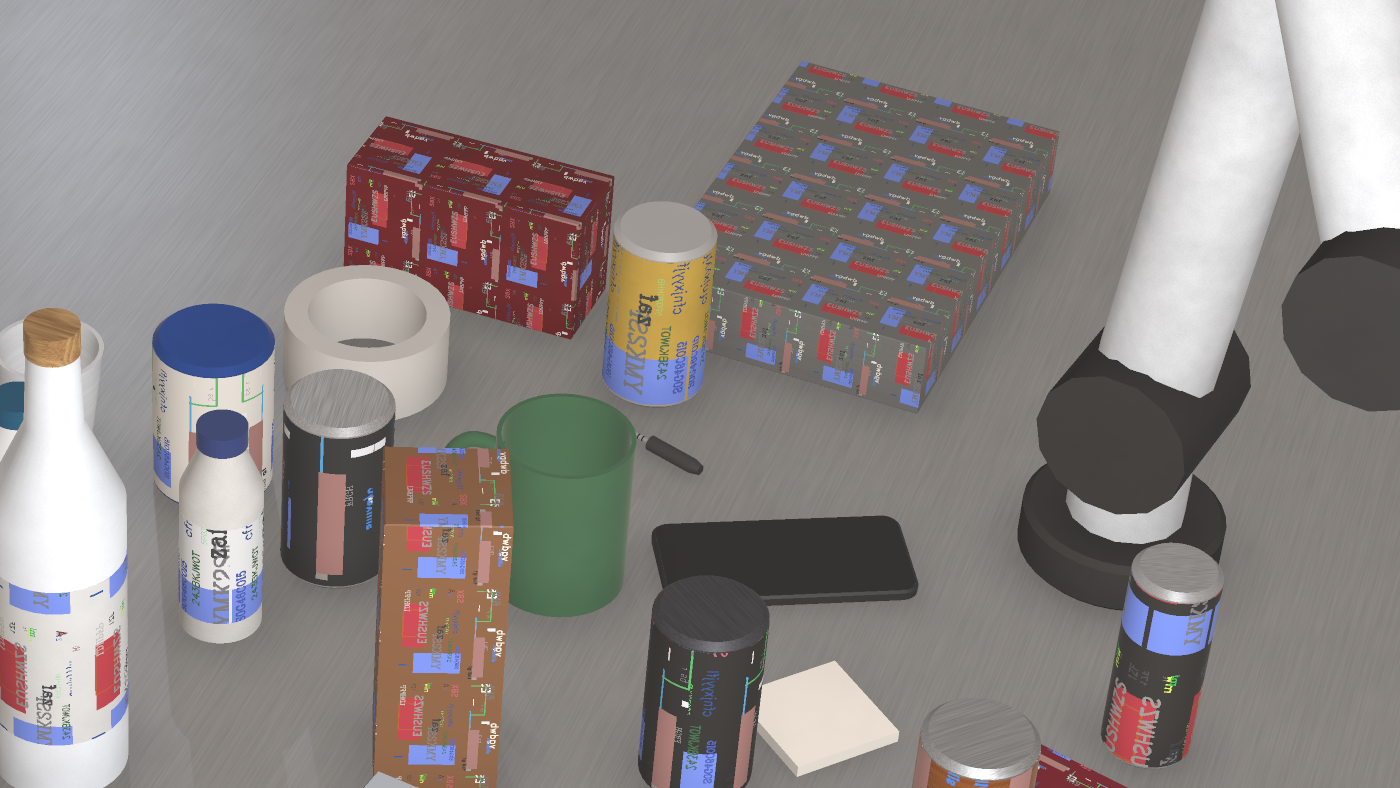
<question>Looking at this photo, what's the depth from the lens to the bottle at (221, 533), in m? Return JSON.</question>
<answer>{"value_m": 2.3}</answer>
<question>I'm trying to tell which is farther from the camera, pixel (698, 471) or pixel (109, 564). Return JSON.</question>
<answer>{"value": "pixel (698, 471)"}</answer>
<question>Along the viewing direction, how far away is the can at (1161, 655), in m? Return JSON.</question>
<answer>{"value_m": 2.3}</answer>
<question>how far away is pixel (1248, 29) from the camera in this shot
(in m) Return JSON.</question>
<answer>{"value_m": 2.2}</answer>
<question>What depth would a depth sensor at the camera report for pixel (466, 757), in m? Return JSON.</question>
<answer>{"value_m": 2.2}</answer>
